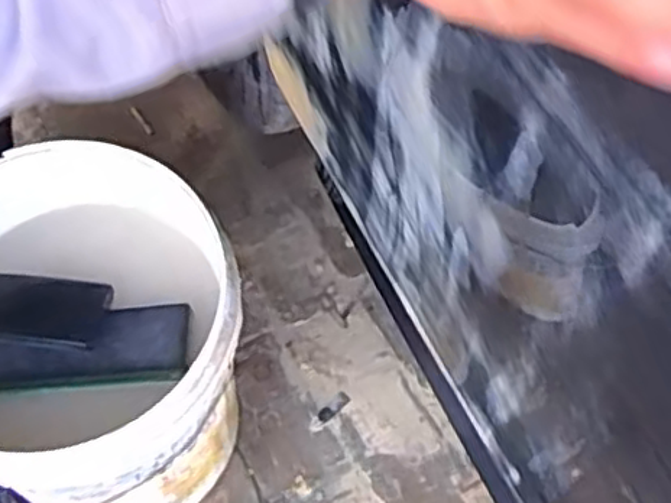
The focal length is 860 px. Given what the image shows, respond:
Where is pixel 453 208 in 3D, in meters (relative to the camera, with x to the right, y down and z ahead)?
(0.066, -0.024, 0.482)

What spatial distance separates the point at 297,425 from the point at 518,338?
596 millimetres

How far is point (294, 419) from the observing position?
40.92 inches

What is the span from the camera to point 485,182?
16.54 inches

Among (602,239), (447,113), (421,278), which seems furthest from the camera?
(421,278)

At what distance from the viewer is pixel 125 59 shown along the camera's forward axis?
321 millimetres

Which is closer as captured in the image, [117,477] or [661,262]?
[661,262]

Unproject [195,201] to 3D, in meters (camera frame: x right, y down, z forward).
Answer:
(-0.127, -0.045, 0.778)

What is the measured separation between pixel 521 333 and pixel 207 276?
2.145ft

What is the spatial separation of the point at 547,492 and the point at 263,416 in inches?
20.97

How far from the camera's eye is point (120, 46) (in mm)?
314

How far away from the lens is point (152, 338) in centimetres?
77.1

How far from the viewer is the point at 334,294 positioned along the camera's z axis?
111.9 cm

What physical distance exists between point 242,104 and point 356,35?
54.7cm

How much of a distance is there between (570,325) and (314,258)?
0.75 metres

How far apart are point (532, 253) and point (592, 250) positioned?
52 millimetres

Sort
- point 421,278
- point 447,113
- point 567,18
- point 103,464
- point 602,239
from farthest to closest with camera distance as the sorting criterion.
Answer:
point 103,464 > point 421,278 > point 447,113 > point 602,239 > point 567,18

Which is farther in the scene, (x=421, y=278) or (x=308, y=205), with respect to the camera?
(x=308, y=205)

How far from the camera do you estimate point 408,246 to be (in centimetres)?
61.8

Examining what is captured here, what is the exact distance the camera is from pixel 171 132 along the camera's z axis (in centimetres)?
126.0

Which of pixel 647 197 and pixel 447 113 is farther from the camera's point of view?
pixel 447 113

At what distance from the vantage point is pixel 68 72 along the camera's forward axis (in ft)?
1.04

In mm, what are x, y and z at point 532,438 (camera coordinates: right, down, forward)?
(124, 118, 539)
